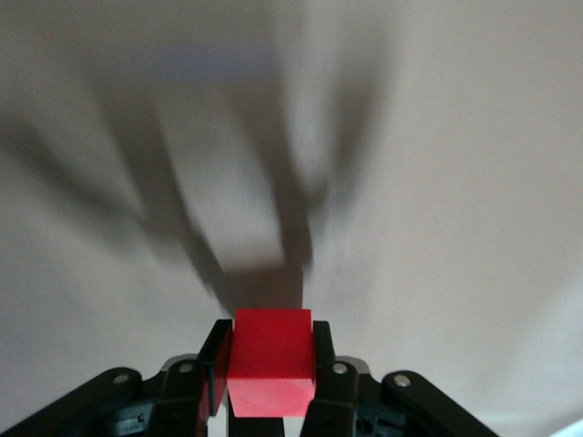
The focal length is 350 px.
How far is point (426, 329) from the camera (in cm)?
22.2
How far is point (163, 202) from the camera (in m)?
0.137
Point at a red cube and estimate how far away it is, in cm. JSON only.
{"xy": [271, 361], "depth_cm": 14.1}
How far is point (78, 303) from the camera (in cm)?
16.5
